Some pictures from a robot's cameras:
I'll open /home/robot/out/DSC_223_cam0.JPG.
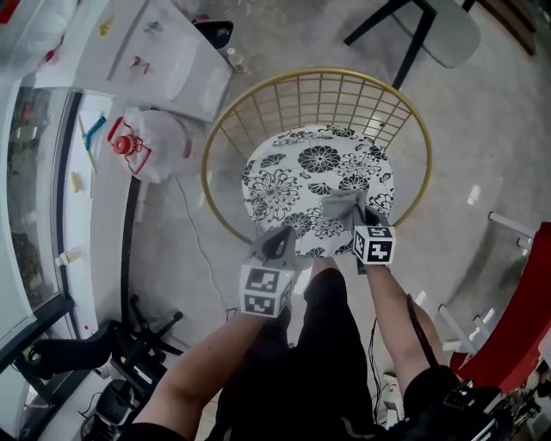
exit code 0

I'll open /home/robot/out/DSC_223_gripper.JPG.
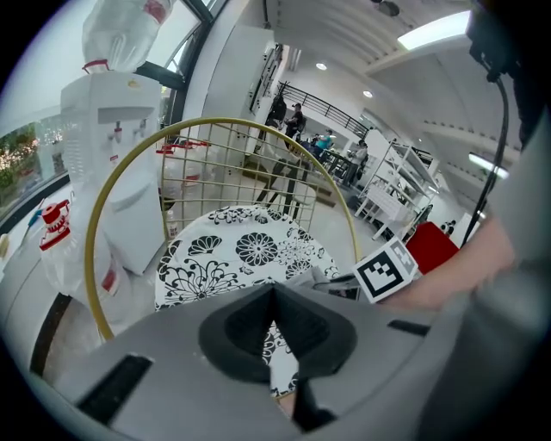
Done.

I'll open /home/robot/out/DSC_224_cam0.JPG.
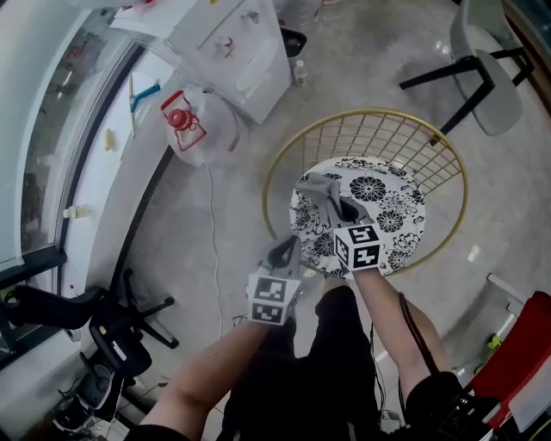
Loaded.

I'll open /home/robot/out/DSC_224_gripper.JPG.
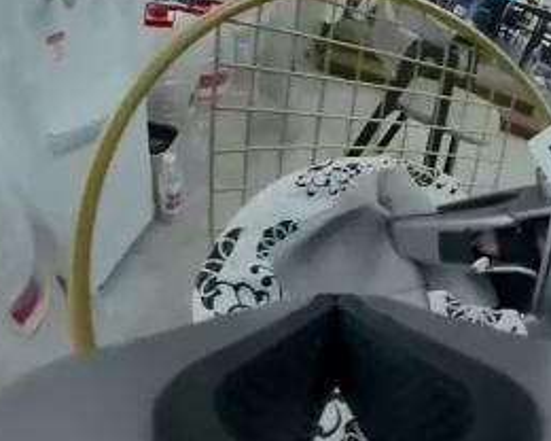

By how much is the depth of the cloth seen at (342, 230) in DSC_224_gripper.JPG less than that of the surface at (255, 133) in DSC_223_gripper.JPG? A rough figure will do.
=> 1.77 m
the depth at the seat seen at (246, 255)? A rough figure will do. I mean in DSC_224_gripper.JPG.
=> 0.30 m
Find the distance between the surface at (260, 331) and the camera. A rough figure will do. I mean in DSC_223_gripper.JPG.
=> 0.08 m
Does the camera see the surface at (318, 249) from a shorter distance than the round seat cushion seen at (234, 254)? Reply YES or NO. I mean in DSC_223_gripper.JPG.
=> NO
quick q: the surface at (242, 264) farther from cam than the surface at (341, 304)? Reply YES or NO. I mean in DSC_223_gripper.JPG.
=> YES
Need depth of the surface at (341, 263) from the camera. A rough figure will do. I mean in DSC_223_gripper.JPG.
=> 1.25 m
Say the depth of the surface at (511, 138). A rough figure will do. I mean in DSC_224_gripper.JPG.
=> 1.85 m
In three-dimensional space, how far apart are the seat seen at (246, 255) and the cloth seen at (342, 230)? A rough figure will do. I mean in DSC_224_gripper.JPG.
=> 0.11 m
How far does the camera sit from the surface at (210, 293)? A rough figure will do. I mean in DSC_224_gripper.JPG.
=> 0.28 m
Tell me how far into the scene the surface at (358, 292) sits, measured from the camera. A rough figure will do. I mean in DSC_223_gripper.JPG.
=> 0.17 m
